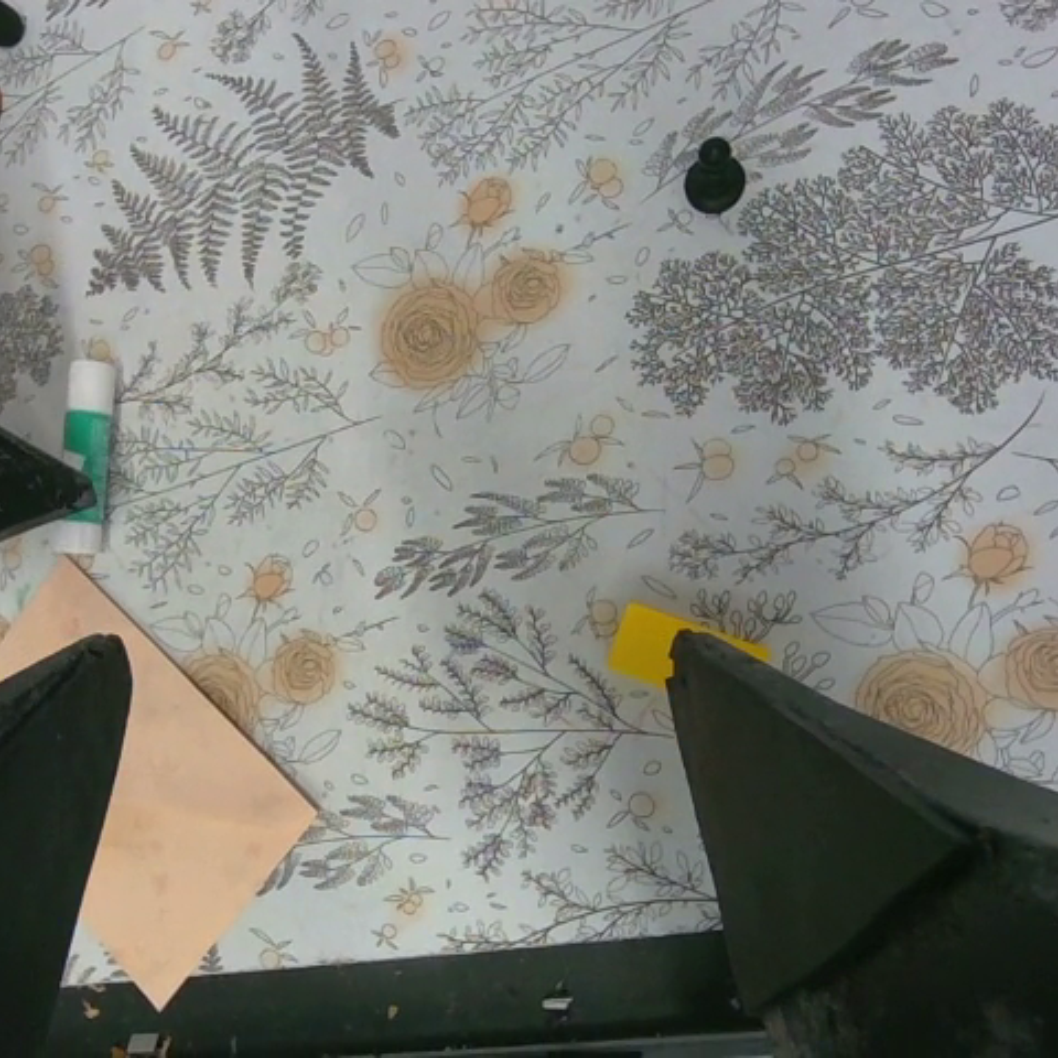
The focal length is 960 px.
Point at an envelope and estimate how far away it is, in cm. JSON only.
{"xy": [208, 814], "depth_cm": 38.6}
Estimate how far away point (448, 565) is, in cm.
36.7
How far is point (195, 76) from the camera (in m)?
0.421
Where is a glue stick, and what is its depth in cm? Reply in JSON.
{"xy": [91, 373], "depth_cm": 41.6}
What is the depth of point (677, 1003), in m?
0.333
